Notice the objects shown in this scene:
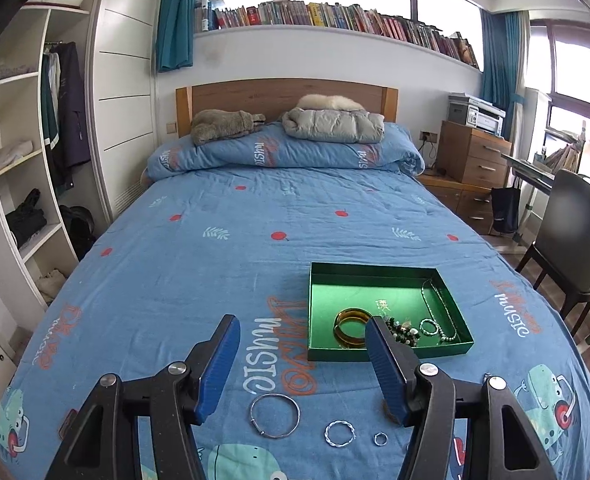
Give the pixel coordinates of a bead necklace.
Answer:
[439,302]

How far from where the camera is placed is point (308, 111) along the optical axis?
4.017 feet

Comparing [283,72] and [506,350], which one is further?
[283,72]

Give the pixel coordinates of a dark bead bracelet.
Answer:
[405,332]

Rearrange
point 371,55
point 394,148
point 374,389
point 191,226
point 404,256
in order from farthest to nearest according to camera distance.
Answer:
point 371,55
point 394,148
point 191,226
point 404,256
point 374,389

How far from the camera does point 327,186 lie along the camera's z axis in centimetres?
104.3

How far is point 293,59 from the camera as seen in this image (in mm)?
1405

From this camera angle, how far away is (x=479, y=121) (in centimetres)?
132.9

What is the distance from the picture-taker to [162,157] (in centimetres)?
117.1

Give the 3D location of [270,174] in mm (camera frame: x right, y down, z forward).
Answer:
(-120, -320, 1194)

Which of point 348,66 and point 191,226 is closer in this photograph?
point 191,226

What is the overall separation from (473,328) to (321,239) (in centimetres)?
44.7

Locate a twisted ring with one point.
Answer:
(340, 434)

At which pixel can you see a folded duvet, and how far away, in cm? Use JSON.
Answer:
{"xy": [289, 151], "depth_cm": 123.3}

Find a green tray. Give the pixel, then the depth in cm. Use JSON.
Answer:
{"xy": [378, 271], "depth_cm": 52.6}

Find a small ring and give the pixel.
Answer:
[381, 439]

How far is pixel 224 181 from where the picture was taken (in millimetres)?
1095

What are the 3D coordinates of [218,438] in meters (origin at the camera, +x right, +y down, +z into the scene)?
(-0.106, 0.263, 0.246)

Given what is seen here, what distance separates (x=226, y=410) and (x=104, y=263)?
578mm

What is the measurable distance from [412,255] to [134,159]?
1.67 metres

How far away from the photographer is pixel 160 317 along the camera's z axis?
424mm

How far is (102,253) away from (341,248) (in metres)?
0.74

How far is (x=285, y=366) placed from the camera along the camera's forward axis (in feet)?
1.15
